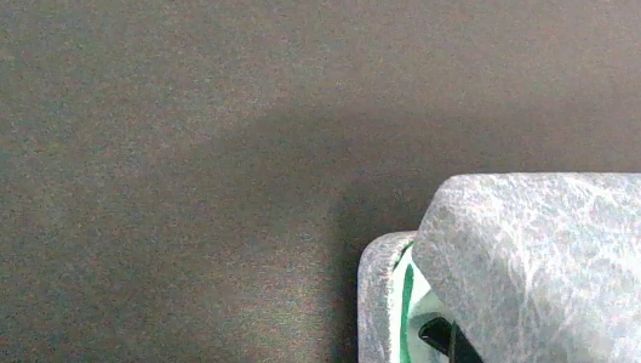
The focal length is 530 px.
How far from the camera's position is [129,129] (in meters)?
0.10

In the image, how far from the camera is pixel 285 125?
110mm

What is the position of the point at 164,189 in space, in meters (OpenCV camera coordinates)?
(-0.028, 0.002, 0.100)

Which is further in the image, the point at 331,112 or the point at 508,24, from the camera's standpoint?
the point at 508,24

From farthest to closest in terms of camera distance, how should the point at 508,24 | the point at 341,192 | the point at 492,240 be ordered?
1. the point at 508,24
2. the point at 341,192
3. the point at 492,240

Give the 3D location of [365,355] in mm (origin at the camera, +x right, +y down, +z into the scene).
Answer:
(9, 36, 107)

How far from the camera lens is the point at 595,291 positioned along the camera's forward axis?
0.09 metres

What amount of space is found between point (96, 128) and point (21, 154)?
0.01 m

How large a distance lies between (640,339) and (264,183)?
0.07 m

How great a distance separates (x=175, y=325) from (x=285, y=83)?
2.02 inches

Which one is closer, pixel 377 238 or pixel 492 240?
pixel 492 240

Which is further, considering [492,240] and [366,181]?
[366,181]

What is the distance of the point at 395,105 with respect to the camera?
0.395 feet

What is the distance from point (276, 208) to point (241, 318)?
0.02 meters

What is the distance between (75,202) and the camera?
0.09 metres

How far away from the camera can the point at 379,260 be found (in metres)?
0.11

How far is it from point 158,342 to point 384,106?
0.07 metres

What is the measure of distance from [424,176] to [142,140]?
6.1 cm

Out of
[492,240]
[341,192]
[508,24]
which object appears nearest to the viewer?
[492,240]

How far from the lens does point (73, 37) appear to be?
0.10 meters

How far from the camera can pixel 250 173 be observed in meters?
0.11

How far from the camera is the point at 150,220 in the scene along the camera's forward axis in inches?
3.87

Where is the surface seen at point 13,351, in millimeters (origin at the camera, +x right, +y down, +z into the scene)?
(-48, 27, 89)
